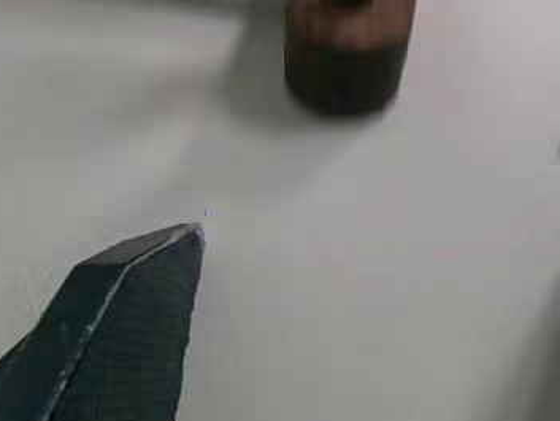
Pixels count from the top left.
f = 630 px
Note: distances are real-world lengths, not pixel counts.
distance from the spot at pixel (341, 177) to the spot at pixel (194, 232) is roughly 0.028 m
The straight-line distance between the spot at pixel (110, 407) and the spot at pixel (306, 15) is 0.076 m.
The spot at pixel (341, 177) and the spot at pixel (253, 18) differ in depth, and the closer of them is the spot at pixel (341, 177).
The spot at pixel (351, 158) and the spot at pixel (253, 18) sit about 0.042 m from each other.
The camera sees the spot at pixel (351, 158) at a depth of 0.113 m.
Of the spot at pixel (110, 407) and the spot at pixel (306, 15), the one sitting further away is the spot at pixel (306, 15).
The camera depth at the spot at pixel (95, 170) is 0.112 m.
